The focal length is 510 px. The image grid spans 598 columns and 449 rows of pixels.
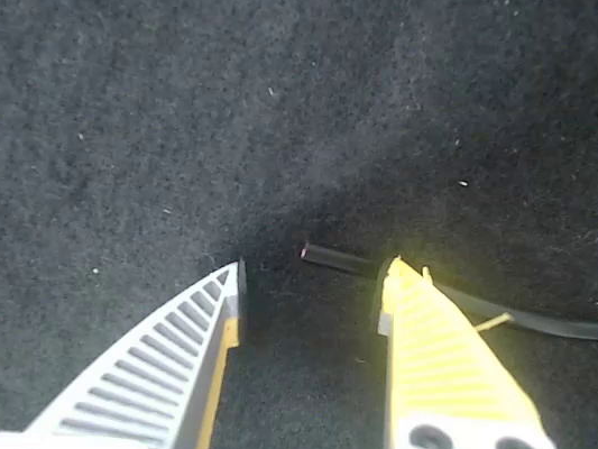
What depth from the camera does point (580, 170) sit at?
10.7 centimetres

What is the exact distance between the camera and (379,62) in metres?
0.102

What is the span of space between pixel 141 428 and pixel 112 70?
68 millimetres

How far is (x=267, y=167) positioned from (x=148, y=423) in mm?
54

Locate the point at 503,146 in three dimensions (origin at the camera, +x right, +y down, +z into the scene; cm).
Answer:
(4.2, -1.6, 10.6)

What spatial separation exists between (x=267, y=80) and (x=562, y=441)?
0.364 feet

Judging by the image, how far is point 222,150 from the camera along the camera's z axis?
10.7cm

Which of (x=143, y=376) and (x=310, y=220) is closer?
(x=143, y=376)

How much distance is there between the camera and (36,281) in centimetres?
11.6

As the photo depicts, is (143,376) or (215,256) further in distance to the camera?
(215,256)

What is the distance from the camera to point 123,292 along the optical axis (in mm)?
116

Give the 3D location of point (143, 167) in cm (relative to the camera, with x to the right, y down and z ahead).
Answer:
(-3.3, -1.2, 10.8)

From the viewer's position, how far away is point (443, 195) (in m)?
0.109

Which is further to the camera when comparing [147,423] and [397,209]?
[397,209]

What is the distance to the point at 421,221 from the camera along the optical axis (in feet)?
0.364

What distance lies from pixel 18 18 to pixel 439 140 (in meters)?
0.088

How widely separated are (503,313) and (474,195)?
0.093ft

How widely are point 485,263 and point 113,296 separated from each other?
0.274ft

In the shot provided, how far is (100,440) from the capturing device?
0.071 m

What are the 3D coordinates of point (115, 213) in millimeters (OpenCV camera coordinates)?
(-40, -2, 111)

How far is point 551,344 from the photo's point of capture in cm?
12.0
